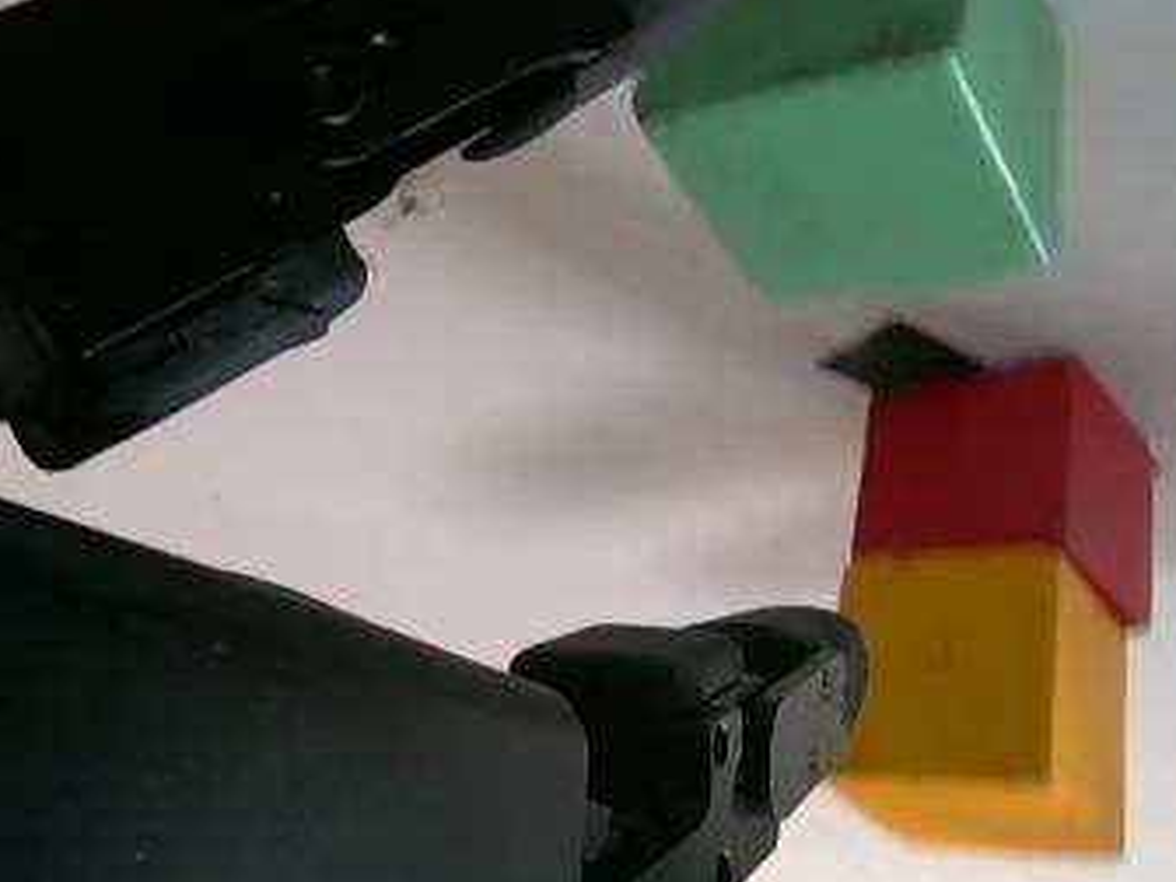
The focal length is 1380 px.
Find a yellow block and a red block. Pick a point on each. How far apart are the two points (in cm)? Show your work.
Yellow block: pixel (992, 729), depth ≈ 25.4 cm
Red block: pixel (1016, 456), depth ≈ 28.2 cm
Difference in the image plane ≈ 5.1 cm
Depth difference = 28.2 − 25.4 = 2.8 cm
Distance = √(difference in the image plane² + depth difference²) = √(5.1² + 2.8²) = 5.8 cm
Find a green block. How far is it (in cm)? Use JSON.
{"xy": [859, 124], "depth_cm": 17.5}
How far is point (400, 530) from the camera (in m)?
0.463
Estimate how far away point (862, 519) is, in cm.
30.1
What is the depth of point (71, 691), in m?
0.064
